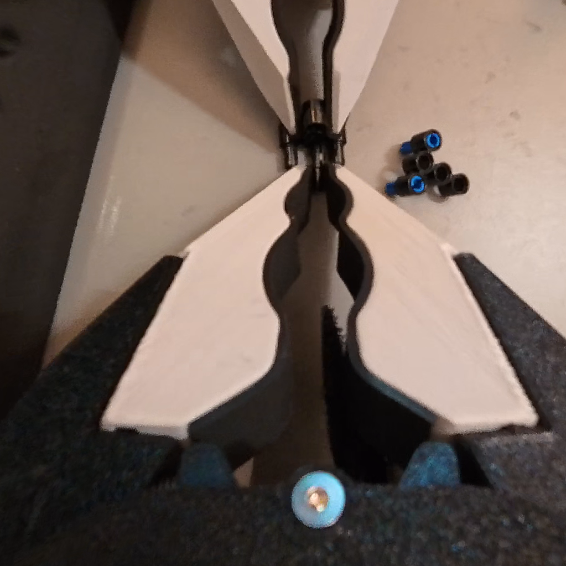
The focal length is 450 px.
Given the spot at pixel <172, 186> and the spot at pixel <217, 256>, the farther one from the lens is the spot at pixel <172, 186>.
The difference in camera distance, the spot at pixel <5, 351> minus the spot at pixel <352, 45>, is 22 millimeters.
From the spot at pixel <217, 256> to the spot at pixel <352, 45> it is 72 millimeters.
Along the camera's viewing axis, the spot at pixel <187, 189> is 153 millimeters out.
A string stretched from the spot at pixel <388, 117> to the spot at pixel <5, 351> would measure 140 millimeters.
